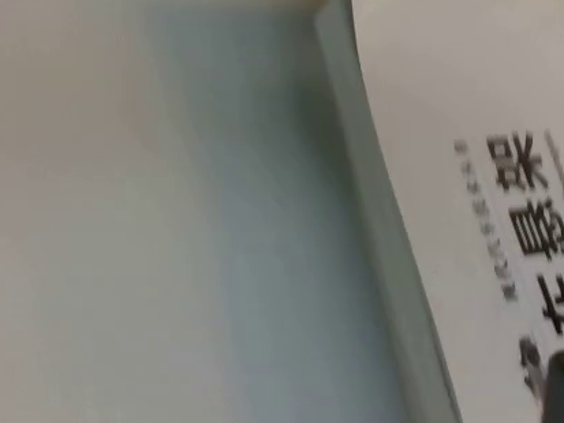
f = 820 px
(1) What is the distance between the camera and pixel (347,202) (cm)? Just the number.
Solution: 32.9
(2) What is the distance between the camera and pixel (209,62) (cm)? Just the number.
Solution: 33.3
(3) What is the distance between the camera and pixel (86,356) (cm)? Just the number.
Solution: 26.4
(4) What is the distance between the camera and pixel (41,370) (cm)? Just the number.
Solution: 25.7
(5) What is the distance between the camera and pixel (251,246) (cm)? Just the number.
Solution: 30.6
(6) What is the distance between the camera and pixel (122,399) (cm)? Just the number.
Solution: 26.3
